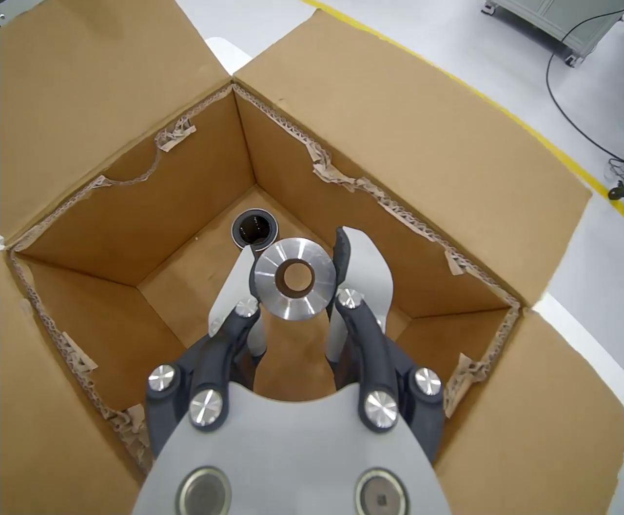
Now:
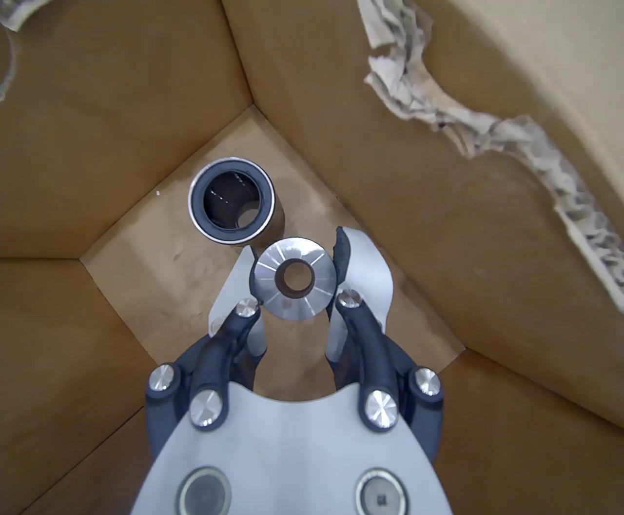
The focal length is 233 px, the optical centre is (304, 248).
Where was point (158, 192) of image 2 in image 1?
[196, 238]
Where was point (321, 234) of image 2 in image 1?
hidden
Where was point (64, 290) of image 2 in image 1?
[133, 302]
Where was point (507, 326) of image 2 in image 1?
[406, 273]
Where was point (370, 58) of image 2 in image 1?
[313, 164]
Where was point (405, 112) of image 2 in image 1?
[328, 180]
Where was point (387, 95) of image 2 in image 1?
[321, 175]
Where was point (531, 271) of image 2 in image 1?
[390, 232]
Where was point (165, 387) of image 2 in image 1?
on the gripper
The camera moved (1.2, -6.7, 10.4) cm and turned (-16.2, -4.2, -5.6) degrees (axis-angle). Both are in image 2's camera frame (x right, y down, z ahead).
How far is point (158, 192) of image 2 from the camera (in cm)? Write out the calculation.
In image 1: (196, 238)
Lens distortion: small
Without the rotation = (196, 238) rotated by (16.2, 4.2, 5.6) degrees = (215, 161)
Disparity in x = 215 - 158 = 57 px
Pixels from centre = 215 - 304 = -89 px
Depth = (focal length · move right - pixels from centre · move ahead) / disparity = (233 · 1.2 - (-89) · 10.4) / 57 = (279.6 - (-925.6)) / 57 = 1205.2 / 57 = 21.1 cm
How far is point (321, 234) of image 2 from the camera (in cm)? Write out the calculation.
In image 1: hidden, so can't triangulate
Depth by eye ≈ 20.0 cm
